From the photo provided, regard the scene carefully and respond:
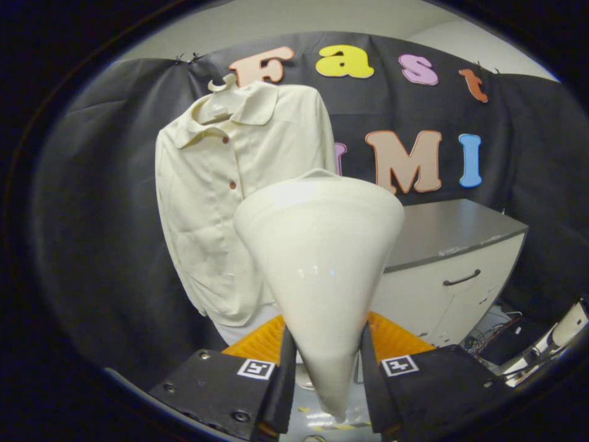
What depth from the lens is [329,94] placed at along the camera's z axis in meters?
0.581

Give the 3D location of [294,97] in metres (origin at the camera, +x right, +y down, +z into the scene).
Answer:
(-0.014, -0.279, 0.319)

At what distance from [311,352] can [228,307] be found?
0.404 m

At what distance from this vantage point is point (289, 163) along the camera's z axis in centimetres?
34.5

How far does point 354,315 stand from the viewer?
9.2 cm

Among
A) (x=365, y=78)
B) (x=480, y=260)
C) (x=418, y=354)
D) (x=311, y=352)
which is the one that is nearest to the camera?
(x=418, y=354)

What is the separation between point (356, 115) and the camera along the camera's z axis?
0.601 m

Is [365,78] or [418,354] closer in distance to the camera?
[418,354]

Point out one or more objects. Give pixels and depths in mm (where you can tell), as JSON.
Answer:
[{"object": "light hanger", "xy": [228, 82]}, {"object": "white cabinet", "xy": [454, 288], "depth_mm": 304}, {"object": "garment steamer", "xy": [320, 245], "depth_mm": 98}, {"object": "shirt", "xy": [221, 203]}]

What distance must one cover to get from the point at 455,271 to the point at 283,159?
0.422m

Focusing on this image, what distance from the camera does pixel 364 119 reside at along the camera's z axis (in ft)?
1.978

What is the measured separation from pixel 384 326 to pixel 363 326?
0.014 m

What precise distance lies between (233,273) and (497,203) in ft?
4.209

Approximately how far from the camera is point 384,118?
0.592m

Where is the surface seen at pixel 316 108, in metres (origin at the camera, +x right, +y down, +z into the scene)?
(0.031, -0.253, 0.328)

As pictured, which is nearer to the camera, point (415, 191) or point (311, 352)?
point (311, 352)

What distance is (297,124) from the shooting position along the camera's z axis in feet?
1.093

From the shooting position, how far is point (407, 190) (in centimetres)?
68.4
